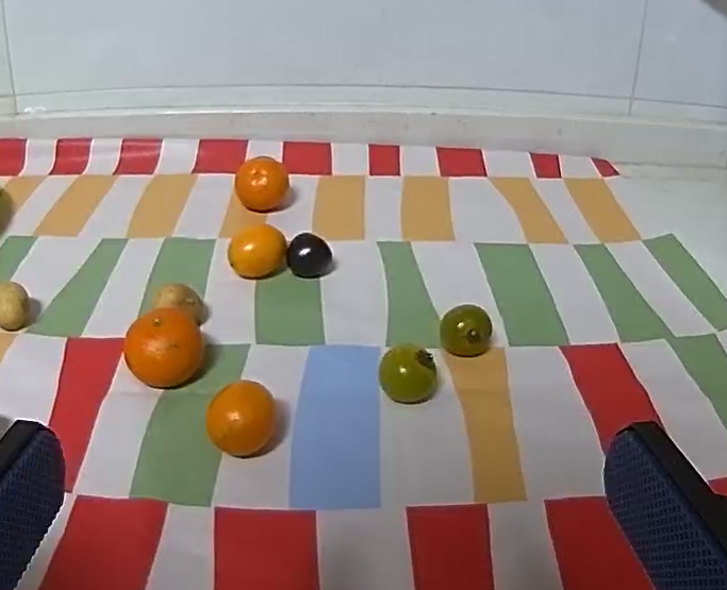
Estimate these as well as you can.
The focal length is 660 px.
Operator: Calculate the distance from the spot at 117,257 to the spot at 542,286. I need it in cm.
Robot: 28.2 centimetres
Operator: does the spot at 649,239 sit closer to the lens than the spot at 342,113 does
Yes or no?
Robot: yes
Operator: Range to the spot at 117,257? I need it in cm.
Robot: 42.1 centimetres
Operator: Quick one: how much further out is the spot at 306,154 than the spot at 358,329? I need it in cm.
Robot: 18.3 centimetres
